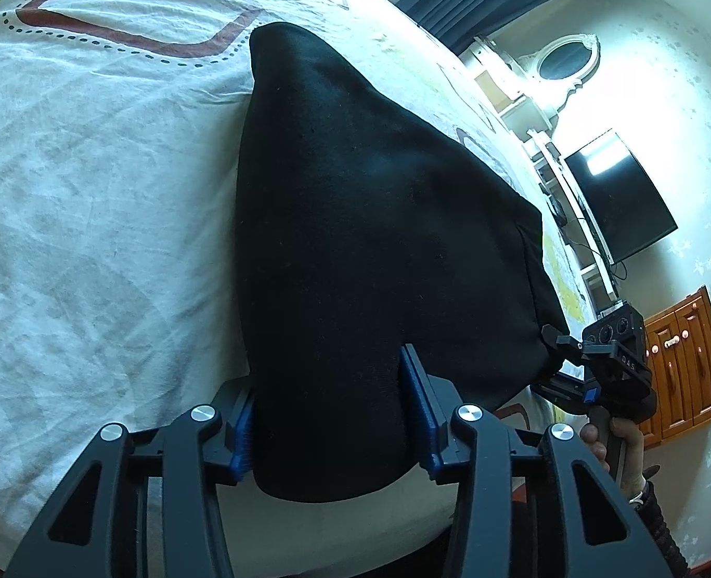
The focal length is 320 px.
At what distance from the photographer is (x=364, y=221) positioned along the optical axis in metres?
0.118

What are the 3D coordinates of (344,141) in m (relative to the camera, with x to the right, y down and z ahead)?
(-0.004, -0.064, 0.129)

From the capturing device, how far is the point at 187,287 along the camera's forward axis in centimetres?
11.0

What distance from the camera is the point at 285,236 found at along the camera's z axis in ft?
0.331

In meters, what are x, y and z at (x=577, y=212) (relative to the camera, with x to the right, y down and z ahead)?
(1.359, -0.440, 1.571)

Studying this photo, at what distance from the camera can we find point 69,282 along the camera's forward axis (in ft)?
0.257

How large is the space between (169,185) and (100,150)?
0.040m

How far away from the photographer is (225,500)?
0.293 feet

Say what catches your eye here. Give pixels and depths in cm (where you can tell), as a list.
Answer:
- folded pants (370, 248): 11.6 cm
- bed (52, 196)

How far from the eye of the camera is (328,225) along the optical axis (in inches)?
4.20

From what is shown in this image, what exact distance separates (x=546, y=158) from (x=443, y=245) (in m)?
2.186

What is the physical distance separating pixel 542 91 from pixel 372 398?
9.803 feet

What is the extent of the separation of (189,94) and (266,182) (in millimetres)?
103

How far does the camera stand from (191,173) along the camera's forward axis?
12.8 cm

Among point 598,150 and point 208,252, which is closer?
point 208,252

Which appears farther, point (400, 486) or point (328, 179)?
point (400, 486)

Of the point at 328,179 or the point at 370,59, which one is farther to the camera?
the point at 370,59

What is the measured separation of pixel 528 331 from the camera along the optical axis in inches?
8.25
